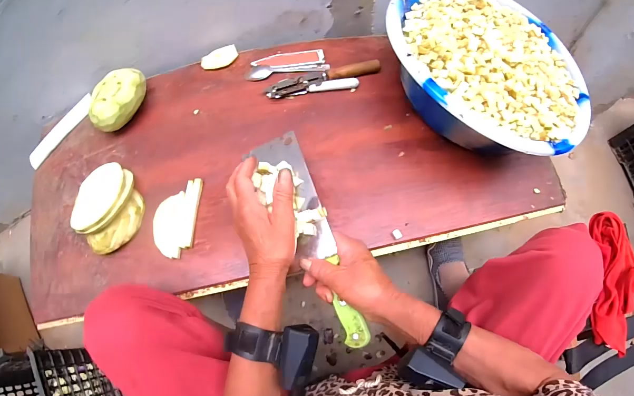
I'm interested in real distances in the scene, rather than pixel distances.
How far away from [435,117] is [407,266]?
356 millimetres

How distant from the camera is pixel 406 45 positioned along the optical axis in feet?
1.308

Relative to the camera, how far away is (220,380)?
1.055 ft

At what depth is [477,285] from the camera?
37.8cm

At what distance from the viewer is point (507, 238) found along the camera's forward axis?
0.717m

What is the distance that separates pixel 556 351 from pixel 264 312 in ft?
1.109

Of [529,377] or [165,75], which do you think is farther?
[165,75]

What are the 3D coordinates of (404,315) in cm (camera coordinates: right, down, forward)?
(8.9, 12.0, 30.9)

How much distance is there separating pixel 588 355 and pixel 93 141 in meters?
0.960

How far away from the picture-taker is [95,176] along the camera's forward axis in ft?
1.422

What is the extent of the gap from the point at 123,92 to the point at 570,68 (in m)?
0.760

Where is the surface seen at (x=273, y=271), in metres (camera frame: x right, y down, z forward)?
(-0.046, 0.075, 0.330)

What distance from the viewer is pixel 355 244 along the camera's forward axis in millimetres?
363

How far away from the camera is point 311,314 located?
672 mm

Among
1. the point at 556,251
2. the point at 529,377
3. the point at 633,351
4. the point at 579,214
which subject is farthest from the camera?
the point at 579,214

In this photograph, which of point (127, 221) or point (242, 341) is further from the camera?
point (127, 221)

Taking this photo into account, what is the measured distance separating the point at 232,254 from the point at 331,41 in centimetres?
41.4

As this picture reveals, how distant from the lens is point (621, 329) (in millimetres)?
362

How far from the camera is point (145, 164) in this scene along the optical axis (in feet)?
1.543

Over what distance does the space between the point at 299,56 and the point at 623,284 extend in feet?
2.312

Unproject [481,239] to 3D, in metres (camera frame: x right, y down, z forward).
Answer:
(0.396, 0.092, 0.704)

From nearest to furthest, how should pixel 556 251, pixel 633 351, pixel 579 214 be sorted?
1. pixel 556 251
2. pixel 633 351
3. pixel 579 214

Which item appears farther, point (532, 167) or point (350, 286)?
point (532, 167)
